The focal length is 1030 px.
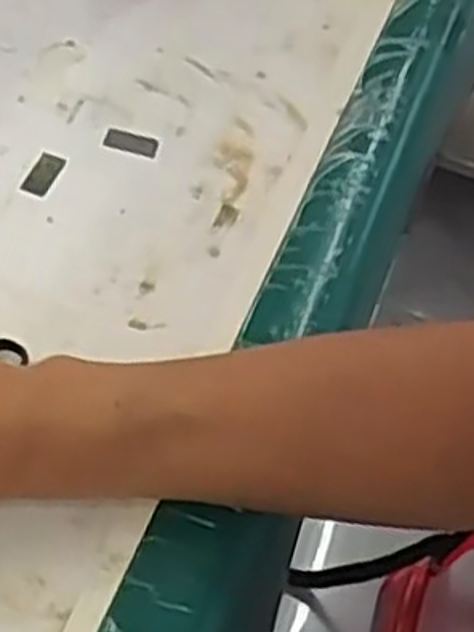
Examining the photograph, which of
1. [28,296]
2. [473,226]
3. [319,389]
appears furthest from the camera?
[473,226]

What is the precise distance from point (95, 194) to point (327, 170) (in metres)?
0.122

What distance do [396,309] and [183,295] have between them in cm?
119.1

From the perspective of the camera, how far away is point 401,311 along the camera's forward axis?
1635mm

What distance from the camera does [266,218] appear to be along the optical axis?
515 millimetres

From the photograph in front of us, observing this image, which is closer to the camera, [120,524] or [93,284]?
[120,524]

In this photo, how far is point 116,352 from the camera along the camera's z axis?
45.8 centimetres

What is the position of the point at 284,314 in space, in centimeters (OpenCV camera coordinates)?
(2.2, -0.1, 48.4)

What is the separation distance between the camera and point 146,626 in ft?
1.259

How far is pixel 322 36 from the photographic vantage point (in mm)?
611

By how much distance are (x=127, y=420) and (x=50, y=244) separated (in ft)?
0.457

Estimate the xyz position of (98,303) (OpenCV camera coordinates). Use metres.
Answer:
(-0.064, -0.006, 0.468)

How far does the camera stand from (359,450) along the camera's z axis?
0.384 meters

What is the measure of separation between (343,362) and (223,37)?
0.270 meters

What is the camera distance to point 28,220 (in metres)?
0.496

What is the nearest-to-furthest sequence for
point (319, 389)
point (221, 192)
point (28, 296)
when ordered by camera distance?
1. point (319, 389)
2. point (28, 296)
3. point (221, 192)

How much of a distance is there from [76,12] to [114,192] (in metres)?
0.138

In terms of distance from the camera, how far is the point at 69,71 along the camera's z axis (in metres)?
0.557

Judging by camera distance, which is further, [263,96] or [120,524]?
[263,96]

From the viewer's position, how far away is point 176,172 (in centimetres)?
52.3

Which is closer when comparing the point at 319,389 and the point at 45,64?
the point at 319,389

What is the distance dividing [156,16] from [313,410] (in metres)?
0.301

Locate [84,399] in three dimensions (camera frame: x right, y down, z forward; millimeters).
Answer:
(-59, 32, 390)
